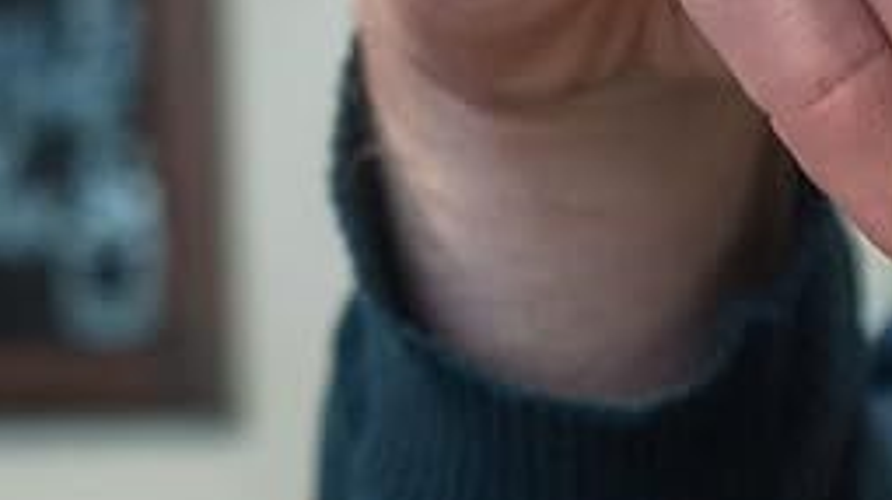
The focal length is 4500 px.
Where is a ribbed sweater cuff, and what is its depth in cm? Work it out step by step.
Position in the image: (571, 452)
Opposite edges: (341, 403), (844, 431)
Size in the image = √((844 − 341)² + (431 − 403)²) = 504 px
Real size ≈ 7.9 cm
Distance from the camera = focal length × real size ÷ size in the image = 4500 × 7.9 ÷ 504 = 70.5 cm
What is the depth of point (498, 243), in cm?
68.5
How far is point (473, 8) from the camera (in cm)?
61.8
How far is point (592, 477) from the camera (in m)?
0.704
